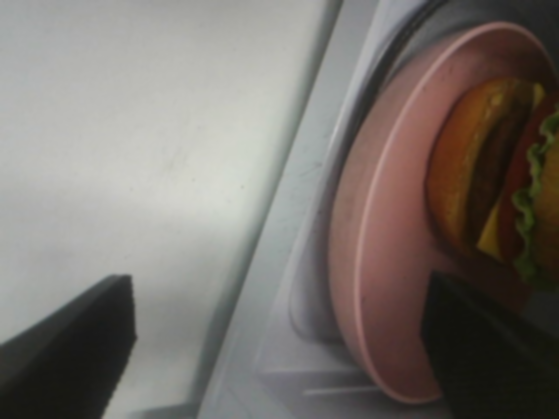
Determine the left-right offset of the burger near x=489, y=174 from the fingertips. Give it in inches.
Right: 4.3 inches.
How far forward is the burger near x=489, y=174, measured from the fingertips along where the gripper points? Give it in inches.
4.3 inches.
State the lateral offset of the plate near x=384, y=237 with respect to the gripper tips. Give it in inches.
Right: 2.4 inches.
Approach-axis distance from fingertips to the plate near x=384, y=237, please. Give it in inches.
4.7 inches.
